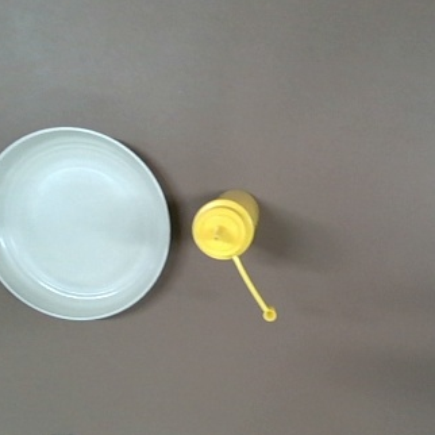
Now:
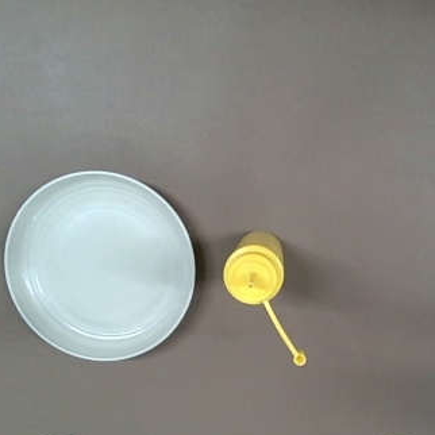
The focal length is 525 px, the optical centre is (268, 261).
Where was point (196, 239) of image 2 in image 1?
[171, 198]
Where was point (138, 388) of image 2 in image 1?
[115, 348]
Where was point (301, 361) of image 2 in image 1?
[272, 317]
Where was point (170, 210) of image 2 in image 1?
[144, 167]
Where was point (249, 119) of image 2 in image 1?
[224, 74]
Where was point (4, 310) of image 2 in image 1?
out of view
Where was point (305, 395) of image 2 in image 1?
[282, 355]
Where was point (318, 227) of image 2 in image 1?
[294, 186]
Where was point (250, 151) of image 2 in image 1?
[225, 108]
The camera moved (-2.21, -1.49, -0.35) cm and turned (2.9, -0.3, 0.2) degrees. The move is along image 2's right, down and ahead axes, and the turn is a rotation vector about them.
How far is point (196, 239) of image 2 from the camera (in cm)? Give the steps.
Match in image 1: (171, 198)
Lens distortion: small
Without the rotation = (171, 198) rotated by (-2.9, 0.3, -0.2) degrees = (174, 225)
Parallax in x = 174 - 196 = -22 px
Pixels from centre = 174 - 268 = -94 px
Depth = (focal length · move right - pixels from centre · move ahead) / parallax = (525 · (-2.21) - (-94) · (-0.35)) / (-22) = (-1160.25 - 32.9) / (-22) = -1193.15 / (-22) = 54.2 cm
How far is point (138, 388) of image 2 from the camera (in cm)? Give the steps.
Match in image 1: (115, 348)
Lens distortion: small
Without the rotation = (115, 348) rotated by (-2.9, 0.3, -0.2) degrees = (117, 376)
Parallax in x = 117 - 138 = -21 px
Pixels from centre = 117 - 268 = -151 px
Depth = (focal length · move right - pixels from centre · move ahead) / parallax = (525 · (-2.21) - (-151) · (-0.35)) / (-21) = (-1160.25 - 52.85) / (-21) = -1213.1 / (-21) = 57.8 cm
